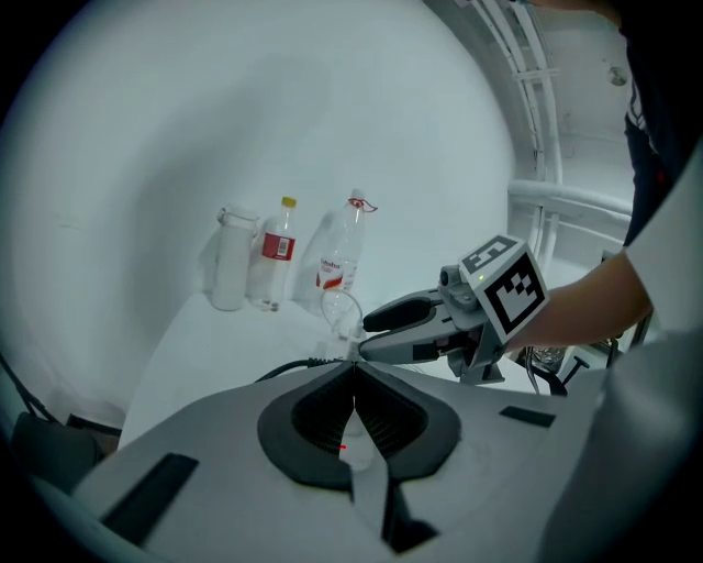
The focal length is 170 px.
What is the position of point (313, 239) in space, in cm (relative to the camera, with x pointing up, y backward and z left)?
(10.2, -39.2, 9.4)

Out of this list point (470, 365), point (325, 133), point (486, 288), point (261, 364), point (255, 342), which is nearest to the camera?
point (486, 288)

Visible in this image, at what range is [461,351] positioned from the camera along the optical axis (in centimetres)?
15.4

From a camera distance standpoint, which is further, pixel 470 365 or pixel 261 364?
pixel 261 364

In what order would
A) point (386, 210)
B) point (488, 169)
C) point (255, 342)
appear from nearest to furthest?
1. point (255, 342)
2. point (386, 210)
3. point (488, 169)

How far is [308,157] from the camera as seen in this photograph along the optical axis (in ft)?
1.03

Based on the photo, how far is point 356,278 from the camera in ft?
1.64

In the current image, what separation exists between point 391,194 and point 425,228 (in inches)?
8.65

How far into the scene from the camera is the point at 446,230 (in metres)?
0.68

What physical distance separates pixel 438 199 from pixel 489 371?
2.122 feet

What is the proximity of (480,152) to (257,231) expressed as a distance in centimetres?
123.3

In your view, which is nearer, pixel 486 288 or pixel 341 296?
pixel 486 288

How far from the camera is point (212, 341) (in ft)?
0.65

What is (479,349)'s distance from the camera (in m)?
0.13

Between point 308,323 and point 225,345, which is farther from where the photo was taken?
point 308,323

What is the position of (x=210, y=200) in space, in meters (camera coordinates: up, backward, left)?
(0.155, -0.243, 0.273)

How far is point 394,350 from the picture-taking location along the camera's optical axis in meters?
0.15

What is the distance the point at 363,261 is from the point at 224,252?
1.162 feet

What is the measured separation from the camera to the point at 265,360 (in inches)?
8.31

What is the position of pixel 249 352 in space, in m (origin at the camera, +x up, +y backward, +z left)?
(-0.107, -0.213, 0.153)

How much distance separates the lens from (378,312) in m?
0.22

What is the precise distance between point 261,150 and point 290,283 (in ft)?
1.01

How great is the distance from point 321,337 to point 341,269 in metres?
0.15
